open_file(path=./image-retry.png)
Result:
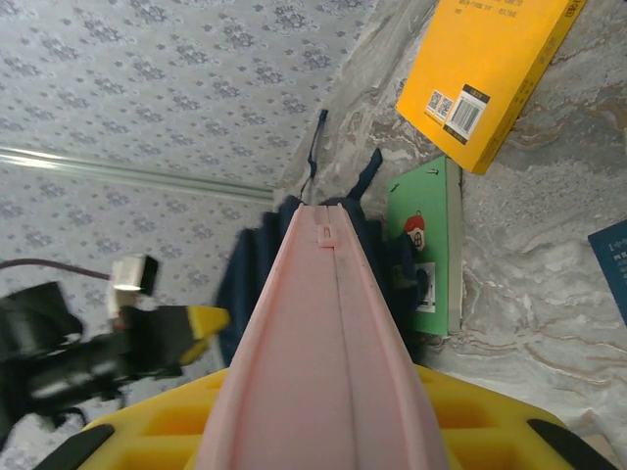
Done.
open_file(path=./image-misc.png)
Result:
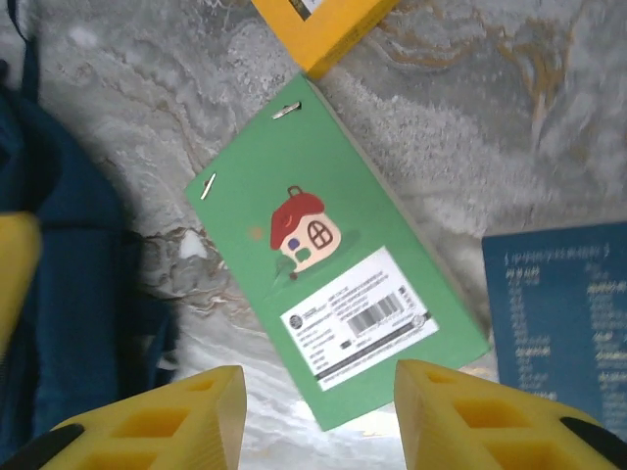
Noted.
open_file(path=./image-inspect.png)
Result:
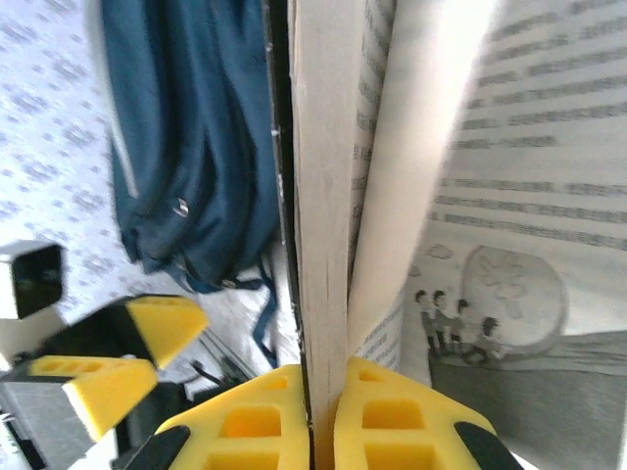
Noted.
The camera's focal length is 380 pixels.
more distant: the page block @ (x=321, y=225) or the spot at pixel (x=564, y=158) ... the spot at pixel (x=564, y=158)
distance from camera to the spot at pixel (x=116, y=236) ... 71.3 cm
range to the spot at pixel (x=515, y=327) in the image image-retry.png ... 25.3 cm
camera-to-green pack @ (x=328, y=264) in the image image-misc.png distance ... 17.6 cm
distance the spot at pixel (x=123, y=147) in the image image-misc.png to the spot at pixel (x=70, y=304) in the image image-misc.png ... 11.1 cm
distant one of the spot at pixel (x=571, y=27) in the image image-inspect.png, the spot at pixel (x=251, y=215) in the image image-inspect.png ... the spot at pixel (x=251, y=215) in the image image-inspect.png
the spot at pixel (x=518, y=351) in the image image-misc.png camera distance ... 14.3 cm
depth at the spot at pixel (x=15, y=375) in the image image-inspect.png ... 19.1 cm
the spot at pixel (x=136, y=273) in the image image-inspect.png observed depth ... 73.0 cm
